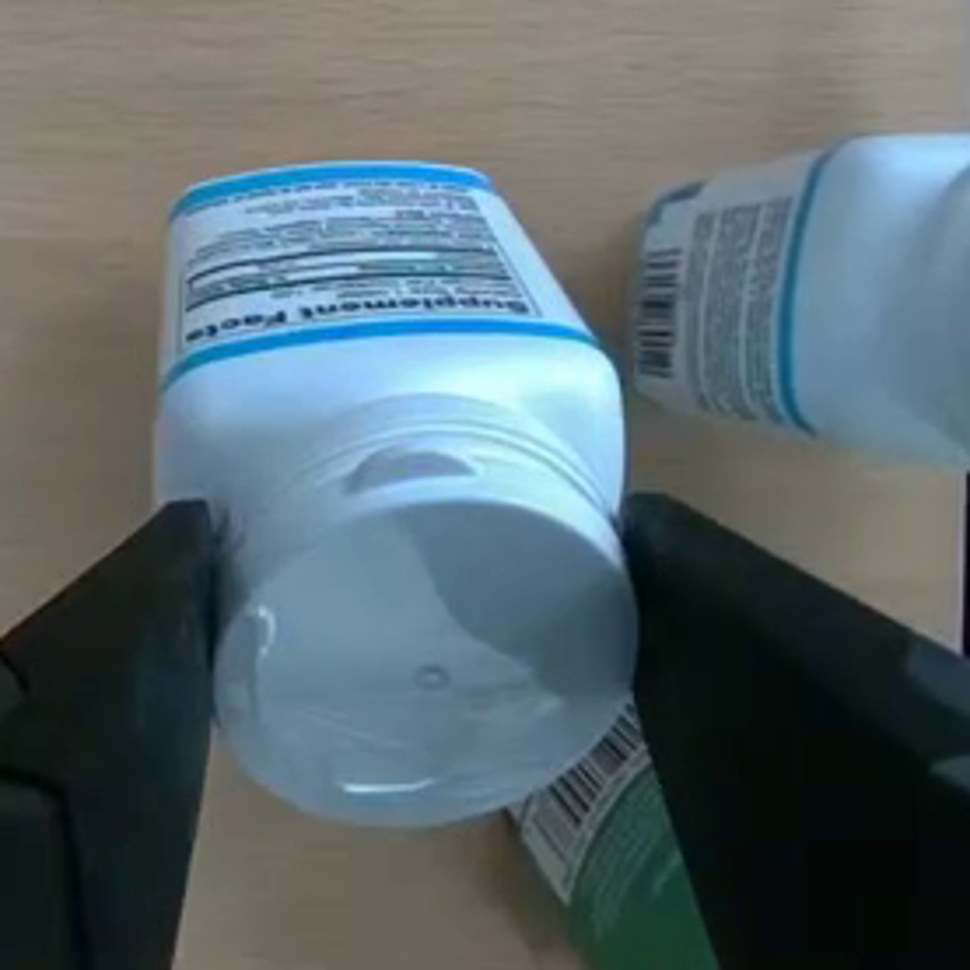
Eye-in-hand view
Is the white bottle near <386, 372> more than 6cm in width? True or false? False.
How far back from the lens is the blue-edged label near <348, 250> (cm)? 12.7cm.
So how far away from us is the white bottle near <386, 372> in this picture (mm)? It's roughly 109mm from the lens.
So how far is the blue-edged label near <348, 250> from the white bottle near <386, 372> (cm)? It's about 2.2cm.
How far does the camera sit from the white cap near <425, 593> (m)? Depth: 0.095m.
